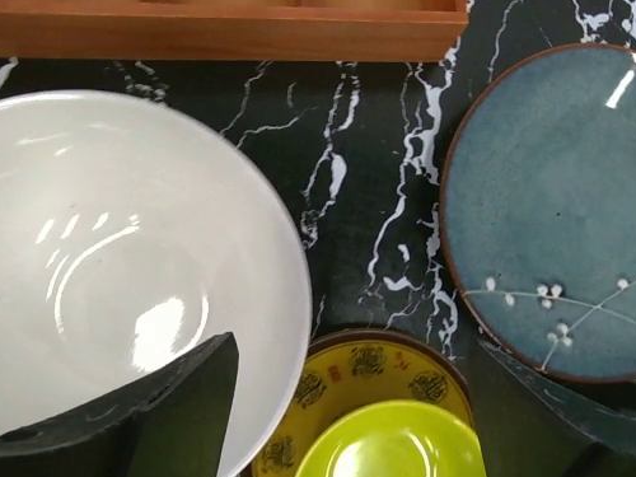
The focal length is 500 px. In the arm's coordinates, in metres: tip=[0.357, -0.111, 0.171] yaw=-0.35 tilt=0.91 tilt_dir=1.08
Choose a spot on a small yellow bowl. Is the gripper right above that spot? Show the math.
Small yellow bowl: at (360, 368)
Spot straight below the gripper: (311, 327)
Offset right in the image ~ 0.029 m
Offset up in the image ~ -0.024 m
Image right, in the arm's axes = (cos(yaw), sin(yaw)) = (cos(-0.35), sin(-0.35)) = (0.939, -0.343)
Image up, in the arm's axes = (-sin(yaw), cos(yaw)) = (0.343, 0.939)
Move = offset right * image right + offset up * image up = 0.029 * (0.939, -0.343) + (-0.024) * (0.343, 0.939) = (0.019, -0.032) m
Target = tip + move = (0.357, -0.111) + (0.019, -0.032) = (0.376, -0.143) m
Length of the move = sqrt(0.019**2 + (-0.032)**2) = 0.037 m
Lined up (within 0.02 m)? 0.037 >= 0.02, so no
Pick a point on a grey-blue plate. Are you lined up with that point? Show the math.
Grey-blue plate: at (594, 211)
Spot straight below the gripper: (311, 327)
Offset right in the image ~ 0.184 m
Offset up in the image ~ 0.077 m
Image right, in the arm's axes = (cos(yaw), sin(yaw)) = (cos(-0.35), sin(-0.35)) = (0.939, -0.343)
Image up, in the arm's axes = (-sin(yaw), cos(yaw)) = (0.343, 0.939)
Move = offset right * image right + offset up * image up = 0.184 * (0.939, -0.343) + 0.077 * (0.343, 0.939) = (0.199, 0.009) m
Target = tip + move = (0.357, -0.111) + (0.199, 0.009) = (0.556, -0.102) m
Length of the move = sqrt(0.199**2 + 0.009**2) = 0.199 m
Lined up (within 0.02 m)? 0.199 >= 0.02, so no
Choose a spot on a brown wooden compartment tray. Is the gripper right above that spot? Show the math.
Brown wooden compartment tray: at (127, 18)
Spot straight below the gripper: (311, 327)
Offset right in the image ~ -0.098 m
Offset up in the image ~ 0.155 m
Image right, in the arm's axes = (cos(yaw), sin(yaw)) = (cos(-0.35), sin(-0.35)) = (0.939, -0.343)
Image up, in the arm's axes = (-sin(yaw), cos(yaw)) = (0.343, 0.939)
Move = offset right * image right + offset up * image up = -0.098 * (0.939, -0.343) + 0.155 * (0.343, 0.939) = (-0.039, 0.179) m
Target = tip + move = (0.357, -0.111) + (-0.039, 0.179) = (0.318, 0.068) m
Length of the move = sqrt((-0.039)**2 + 0.179**2) = 0.183 m
Lined up (within 0.02 m)? 0.183 >= 0.02, so no
